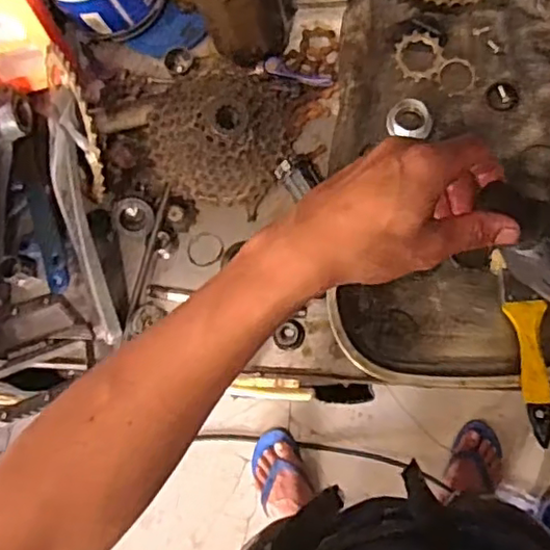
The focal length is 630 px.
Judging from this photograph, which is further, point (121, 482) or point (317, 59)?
point (317, 59)

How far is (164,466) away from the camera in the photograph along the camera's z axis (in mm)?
370

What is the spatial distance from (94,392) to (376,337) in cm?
27.0

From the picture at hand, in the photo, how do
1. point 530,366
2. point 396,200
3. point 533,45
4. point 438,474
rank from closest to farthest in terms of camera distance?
1. point 396,200
2. point 530,366
3. point 533,45
4. point 438,474

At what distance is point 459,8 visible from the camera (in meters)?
0.604

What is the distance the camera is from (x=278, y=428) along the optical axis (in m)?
1.388

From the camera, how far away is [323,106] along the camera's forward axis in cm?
61.0

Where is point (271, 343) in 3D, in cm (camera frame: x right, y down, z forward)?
(0.0, 5.9, 58.0)

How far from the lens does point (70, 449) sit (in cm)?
34.7

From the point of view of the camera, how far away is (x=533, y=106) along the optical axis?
1.904 feet

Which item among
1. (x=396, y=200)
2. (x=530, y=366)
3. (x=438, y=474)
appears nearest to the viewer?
(x=396, y=200)

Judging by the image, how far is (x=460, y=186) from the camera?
41.0 cm

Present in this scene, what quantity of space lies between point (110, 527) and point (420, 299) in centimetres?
31.1

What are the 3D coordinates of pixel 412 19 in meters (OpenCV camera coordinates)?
(0.138, -0.258, 0.603)

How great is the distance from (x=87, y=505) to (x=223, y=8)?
0.378m

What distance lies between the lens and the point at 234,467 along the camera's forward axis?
1.410m

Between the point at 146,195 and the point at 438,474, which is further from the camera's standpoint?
the point at 438,474

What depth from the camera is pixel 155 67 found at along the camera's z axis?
0.636 metres

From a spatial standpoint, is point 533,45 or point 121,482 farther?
point 533,45

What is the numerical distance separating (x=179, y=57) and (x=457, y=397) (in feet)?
3.103

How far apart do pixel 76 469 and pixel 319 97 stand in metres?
0.402

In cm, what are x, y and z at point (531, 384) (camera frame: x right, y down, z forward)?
(20.8, 8.7, 50.2)

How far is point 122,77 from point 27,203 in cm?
15.4
